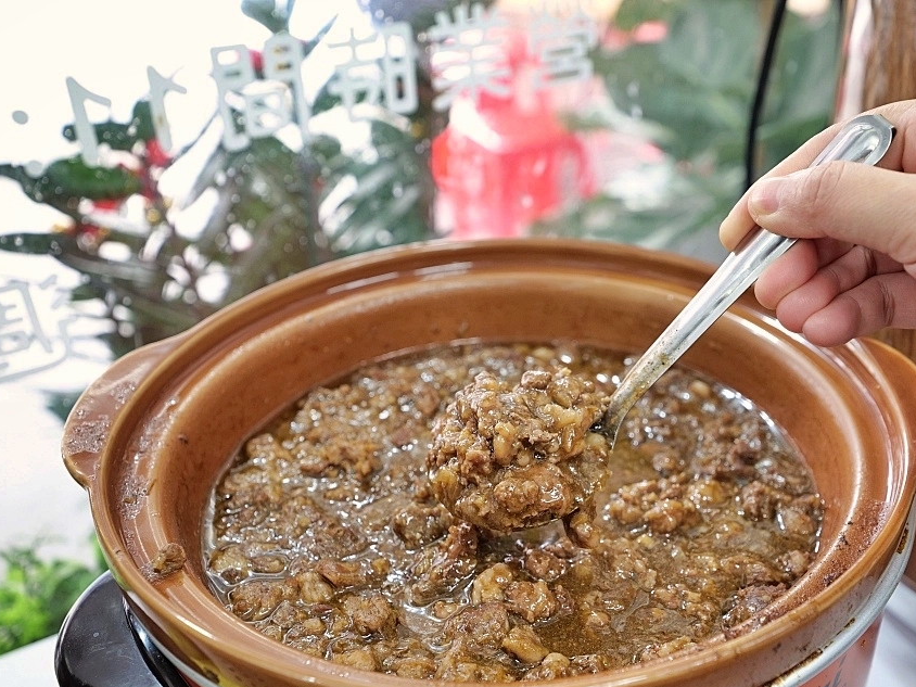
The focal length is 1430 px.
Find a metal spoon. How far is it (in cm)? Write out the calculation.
Position in the image: (735, 279)
Edge pixels: (594, 430), (880, 117)
Apparent size = √((880 − 594)² + (430 − 117)²) = 424 px
Real size ≈ 14.9 cm
Distance = focal length × real size / apparent size = 1430 × 14.9 / 424 = 50.3 cm
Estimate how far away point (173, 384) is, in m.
0.526
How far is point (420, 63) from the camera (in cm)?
66.8
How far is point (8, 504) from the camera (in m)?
0.637
